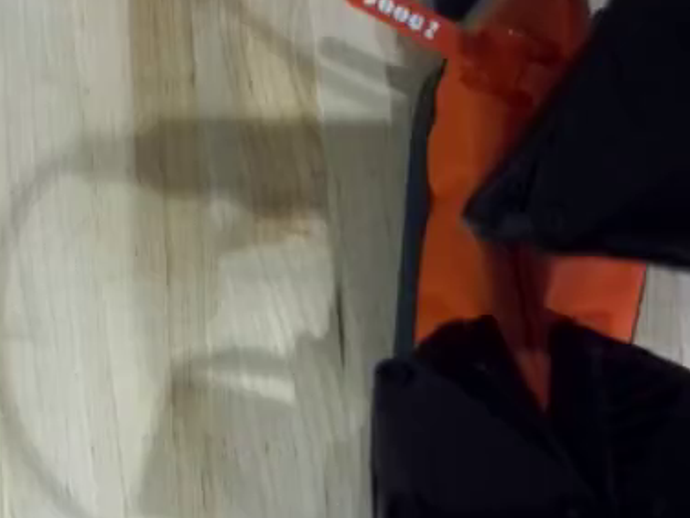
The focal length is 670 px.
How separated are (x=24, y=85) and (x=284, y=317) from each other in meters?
0.134

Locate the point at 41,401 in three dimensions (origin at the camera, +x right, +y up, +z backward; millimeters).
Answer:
(-120, -57, -265)

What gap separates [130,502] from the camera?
0.873 feet

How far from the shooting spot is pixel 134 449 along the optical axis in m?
0.266

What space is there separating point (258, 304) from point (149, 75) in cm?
9.8

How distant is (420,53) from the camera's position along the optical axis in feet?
0.859

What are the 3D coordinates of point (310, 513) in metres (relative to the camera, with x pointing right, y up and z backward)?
(-0.014, -0.103, -0.266)

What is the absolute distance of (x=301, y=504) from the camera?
26.6 cm

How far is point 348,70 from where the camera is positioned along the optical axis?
0.861ft

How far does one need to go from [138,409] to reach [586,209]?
0.189 metres

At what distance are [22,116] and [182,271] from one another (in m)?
0.085

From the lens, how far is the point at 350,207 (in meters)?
0.263

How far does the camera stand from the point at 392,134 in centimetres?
26.3

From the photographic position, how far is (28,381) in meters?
0.265

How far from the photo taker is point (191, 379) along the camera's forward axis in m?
0.265

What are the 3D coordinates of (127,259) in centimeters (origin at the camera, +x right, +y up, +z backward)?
(-8.5, 0.0, -26.4)

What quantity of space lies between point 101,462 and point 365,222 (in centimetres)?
14.2

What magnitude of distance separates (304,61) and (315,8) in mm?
21
